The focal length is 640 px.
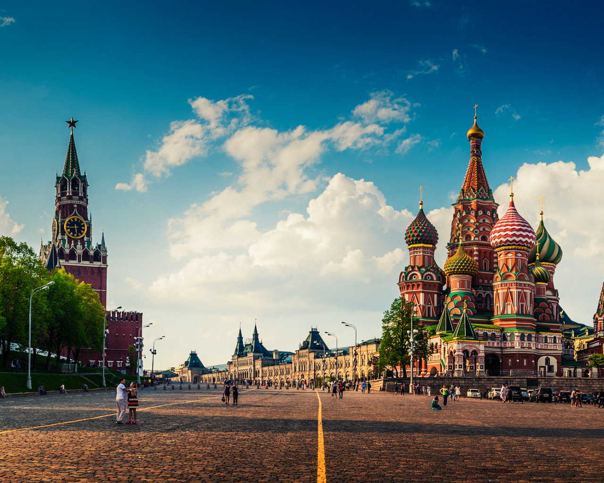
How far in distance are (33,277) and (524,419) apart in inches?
1937

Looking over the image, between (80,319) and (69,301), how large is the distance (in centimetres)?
280

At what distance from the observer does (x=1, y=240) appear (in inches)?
2323

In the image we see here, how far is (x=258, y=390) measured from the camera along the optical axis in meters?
79.6

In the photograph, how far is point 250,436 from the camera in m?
17.0

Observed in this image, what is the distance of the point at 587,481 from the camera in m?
10.6

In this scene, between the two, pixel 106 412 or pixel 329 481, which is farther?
pixel 106 412

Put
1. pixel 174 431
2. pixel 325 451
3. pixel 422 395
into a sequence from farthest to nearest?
pixel 422 395
pixel 174 431
pixel 325 451

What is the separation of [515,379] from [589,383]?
764 cm

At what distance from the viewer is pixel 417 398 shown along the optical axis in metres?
51.6

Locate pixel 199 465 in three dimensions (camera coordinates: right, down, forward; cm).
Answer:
(-187, 410, 1173)

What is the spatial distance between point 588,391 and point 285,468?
59059mm

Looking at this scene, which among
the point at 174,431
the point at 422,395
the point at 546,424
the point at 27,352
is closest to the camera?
the point at 174,431

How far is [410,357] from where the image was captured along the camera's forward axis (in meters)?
70.2

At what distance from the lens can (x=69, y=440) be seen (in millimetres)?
15195

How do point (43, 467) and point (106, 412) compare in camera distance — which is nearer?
point (43, 467)

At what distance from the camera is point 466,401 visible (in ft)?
156

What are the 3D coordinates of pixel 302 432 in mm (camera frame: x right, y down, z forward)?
(20, 5504, 18484)

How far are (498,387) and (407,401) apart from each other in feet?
85.6

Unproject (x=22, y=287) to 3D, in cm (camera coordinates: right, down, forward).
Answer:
(-2513, 410, 5772)

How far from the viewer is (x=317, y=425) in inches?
830

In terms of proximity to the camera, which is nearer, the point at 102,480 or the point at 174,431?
the point at 102,480

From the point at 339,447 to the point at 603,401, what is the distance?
3825 cm
